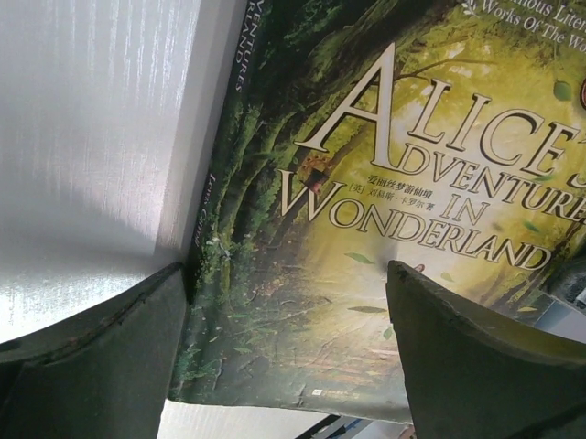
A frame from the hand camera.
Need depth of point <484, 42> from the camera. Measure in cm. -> That's 13.1cm.
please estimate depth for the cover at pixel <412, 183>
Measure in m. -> 0.128m from the camera.
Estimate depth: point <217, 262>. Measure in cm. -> 13.4cm.
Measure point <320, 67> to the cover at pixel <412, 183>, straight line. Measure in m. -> Around 0.048m, point to point.
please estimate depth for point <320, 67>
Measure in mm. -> Roughly 106mm.
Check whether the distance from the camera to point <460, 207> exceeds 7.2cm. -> yes
